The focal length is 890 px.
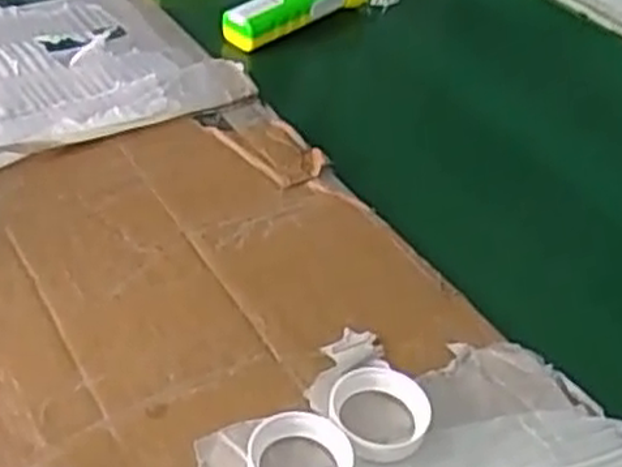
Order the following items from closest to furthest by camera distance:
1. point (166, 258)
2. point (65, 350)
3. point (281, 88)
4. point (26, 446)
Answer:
point (26, 446) < point (65, 350) < point (166, 258) < point (281, 88)

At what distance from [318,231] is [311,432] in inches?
6.58

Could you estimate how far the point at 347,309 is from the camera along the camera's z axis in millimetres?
552

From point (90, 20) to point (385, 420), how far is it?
436mm

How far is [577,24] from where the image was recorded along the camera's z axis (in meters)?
0.88

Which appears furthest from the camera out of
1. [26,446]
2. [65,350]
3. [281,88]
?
[281,88]

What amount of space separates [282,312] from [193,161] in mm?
153

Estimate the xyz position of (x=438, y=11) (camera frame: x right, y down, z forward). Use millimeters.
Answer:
(117, -207, 848)

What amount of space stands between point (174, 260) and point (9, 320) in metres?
0.11

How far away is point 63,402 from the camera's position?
479 millimetres

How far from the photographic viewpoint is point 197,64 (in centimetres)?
71.4

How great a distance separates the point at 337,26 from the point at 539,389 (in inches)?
16.20

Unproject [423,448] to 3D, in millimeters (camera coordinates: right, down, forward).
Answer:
(58, 113, 481)

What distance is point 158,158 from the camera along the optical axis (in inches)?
25.34

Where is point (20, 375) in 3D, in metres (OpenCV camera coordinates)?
(-0.163, 0.079, 0.486)

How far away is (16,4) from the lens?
74.0 cm

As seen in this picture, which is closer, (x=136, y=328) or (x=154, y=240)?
(x=136, y=328)

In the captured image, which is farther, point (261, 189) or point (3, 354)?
point (261, 189)

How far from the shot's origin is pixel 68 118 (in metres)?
0.64

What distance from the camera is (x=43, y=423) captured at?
46.7 centimetres

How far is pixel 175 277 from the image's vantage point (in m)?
0.57

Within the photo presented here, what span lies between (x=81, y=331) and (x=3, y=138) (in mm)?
171

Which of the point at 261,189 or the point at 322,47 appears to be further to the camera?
the point at 322,47
